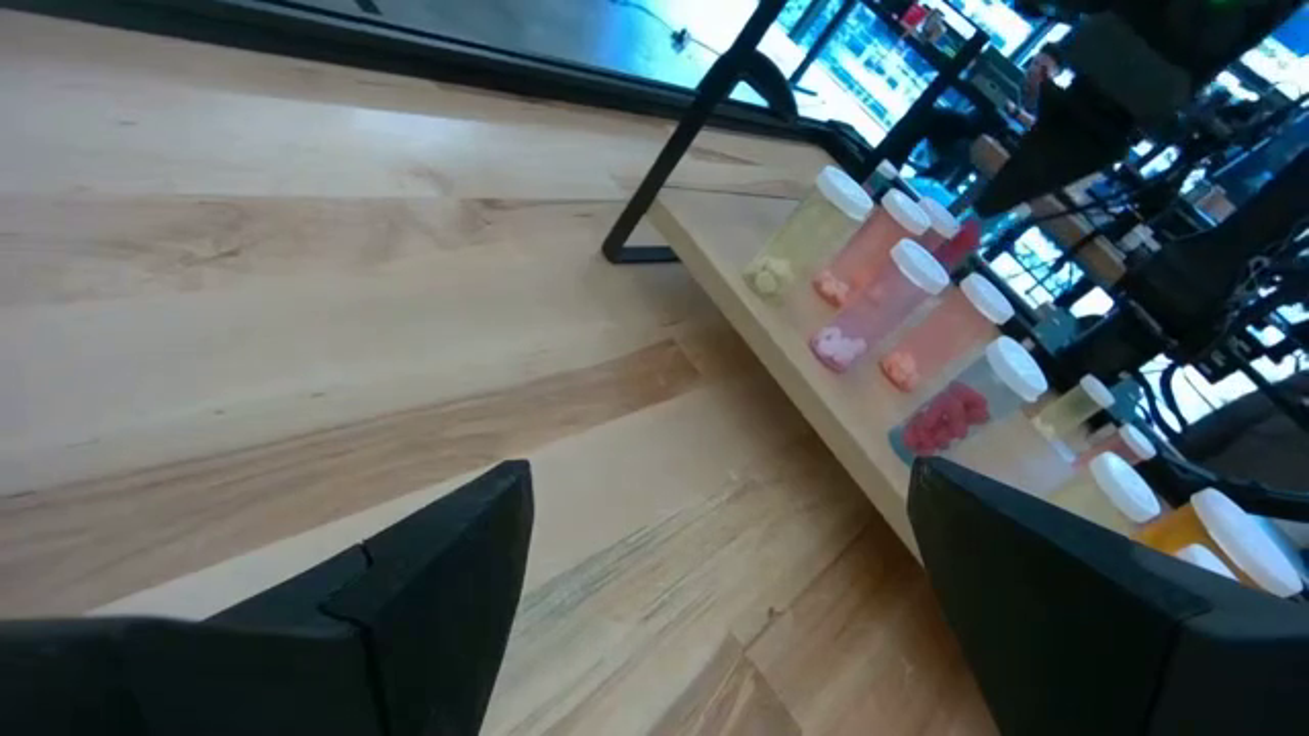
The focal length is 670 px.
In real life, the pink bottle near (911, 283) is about 64 mm long.
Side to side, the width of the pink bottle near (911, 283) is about 22 mm.
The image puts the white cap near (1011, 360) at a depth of 256 mm.
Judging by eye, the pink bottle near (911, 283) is 269 mm from the camera.
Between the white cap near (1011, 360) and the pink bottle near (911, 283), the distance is 49 mm.
